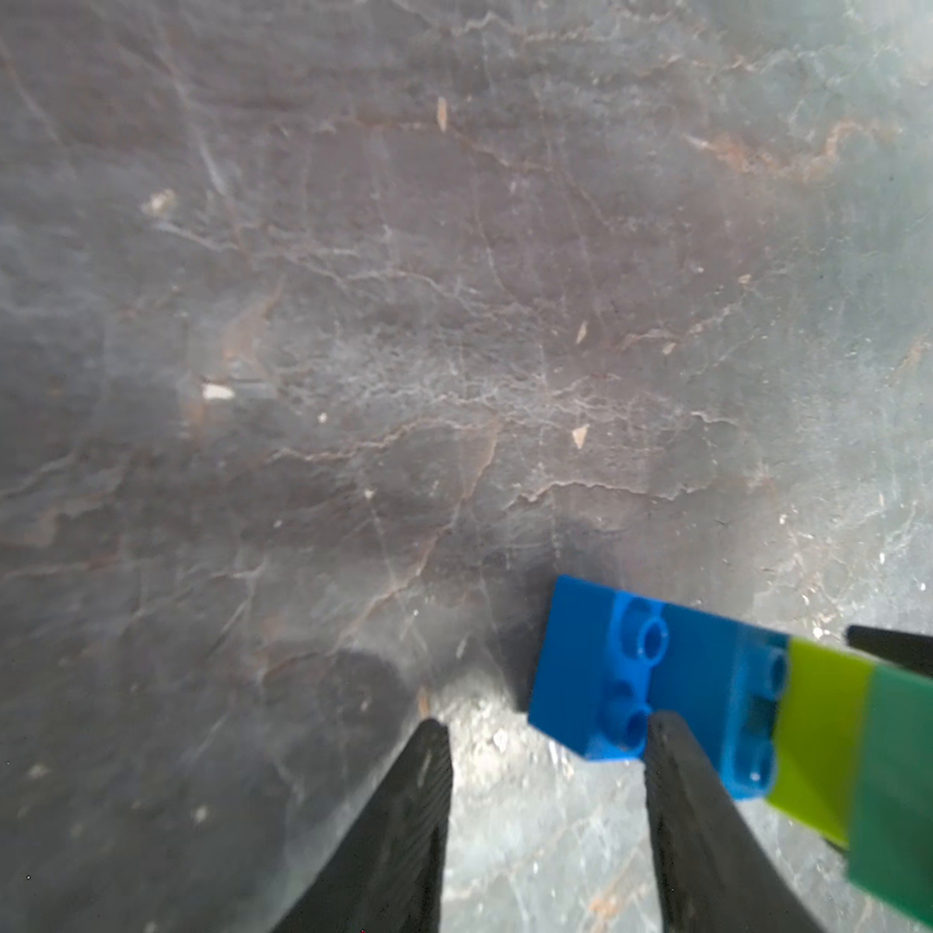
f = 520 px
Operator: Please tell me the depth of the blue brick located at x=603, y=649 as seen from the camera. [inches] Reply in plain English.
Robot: In this image, the depth of the blue brick located at x=603, y=649 is roughly 4.2 in.
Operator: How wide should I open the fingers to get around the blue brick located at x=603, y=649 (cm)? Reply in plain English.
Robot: For the blue brick located at x=603, y=649, the width is 2.4 cm.
